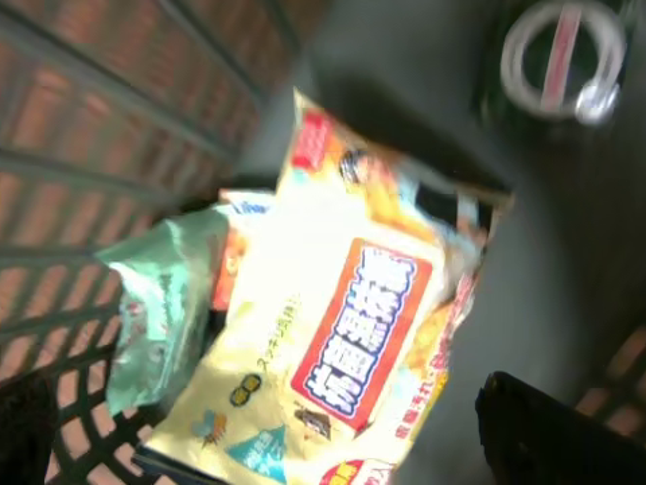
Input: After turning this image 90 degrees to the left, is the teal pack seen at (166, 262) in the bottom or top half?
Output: Bottom.
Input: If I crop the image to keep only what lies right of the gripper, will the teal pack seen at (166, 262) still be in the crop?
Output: No.
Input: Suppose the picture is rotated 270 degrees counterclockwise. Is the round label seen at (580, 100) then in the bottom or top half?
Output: Bottom.
